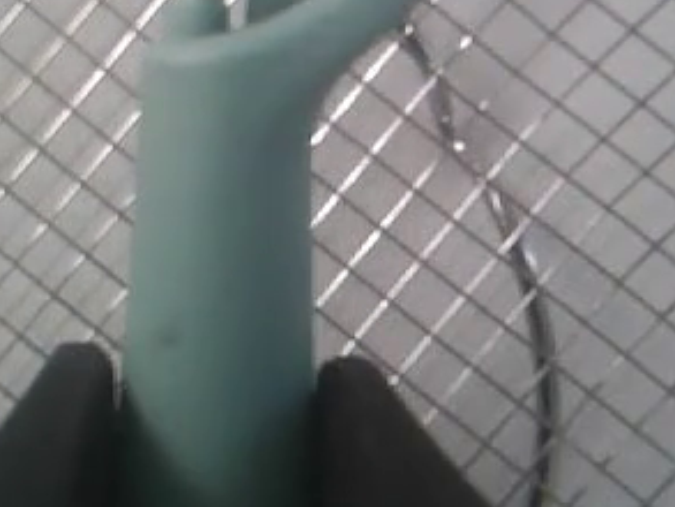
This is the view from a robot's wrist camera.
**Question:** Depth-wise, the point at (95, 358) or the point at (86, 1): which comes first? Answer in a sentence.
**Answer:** The point at (95, 358) is nearer.

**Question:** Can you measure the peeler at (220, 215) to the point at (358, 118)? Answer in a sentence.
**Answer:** It's about 0.158 m.

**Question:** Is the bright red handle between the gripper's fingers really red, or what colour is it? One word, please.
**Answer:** Teal

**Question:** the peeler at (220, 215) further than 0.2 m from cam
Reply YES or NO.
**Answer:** NO

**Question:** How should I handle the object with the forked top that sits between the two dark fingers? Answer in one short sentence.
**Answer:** Hold it by its smooth, straight handle and keep clear of the forked end.

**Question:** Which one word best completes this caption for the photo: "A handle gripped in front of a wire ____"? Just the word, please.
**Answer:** Mesh

